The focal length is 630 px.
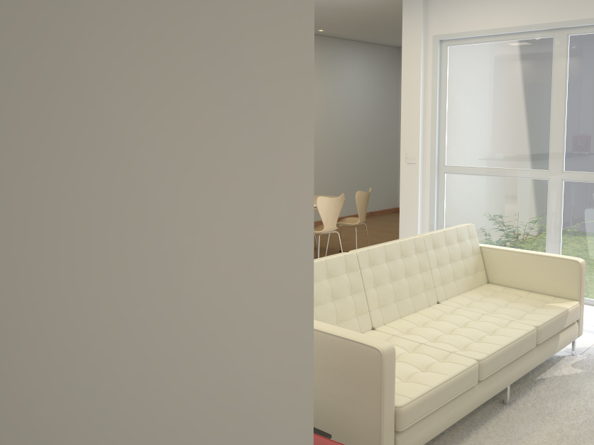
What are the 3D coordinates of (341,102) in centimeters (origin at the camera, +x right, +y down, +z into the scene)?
(77, -208, 1076)

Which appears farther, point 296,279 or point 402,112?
point 402,112

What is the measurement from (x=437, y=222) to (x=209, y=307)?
7.07m

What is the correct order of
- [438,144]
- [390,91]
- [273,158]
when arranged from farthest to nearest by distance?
[390,91]
[438,144]
[273,158]

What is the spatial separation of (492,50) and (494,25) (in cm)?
26

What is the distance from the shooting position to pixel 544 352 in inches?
165

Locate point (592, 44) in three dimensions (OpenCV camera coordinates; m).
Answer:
(2.76, -1.66, 5.74)

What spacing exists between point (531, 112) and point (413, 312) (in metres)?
3.00

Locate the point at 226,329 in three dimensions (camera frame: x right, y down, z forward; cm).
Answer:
(-2, 4, 23)

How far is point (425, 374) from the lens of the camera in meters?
3.31

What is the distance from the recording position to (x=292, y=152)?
9.5 inches

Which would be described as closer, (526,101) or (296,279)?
(296,279)

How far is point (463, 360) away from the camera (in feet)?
11.5

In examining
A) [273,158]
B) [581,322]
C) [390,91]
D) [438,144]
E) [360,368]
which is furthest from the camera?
[390,91]

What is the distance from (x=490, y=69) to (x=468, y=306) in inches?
119

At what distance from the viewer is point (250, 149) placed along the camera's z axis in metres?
0.23

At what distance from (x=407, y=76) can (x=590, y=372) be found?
3.78m

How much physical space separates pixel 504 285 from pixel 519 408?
52.2 inches

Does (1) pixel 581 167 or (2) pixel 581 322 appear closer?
(2) pixel 581 322

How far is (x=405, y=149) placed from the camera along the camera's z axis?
7108mm

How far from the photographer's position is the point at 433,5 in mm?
6736

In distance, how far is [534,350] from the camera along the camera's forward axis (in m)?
4.09

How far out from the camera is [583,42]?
579 cm
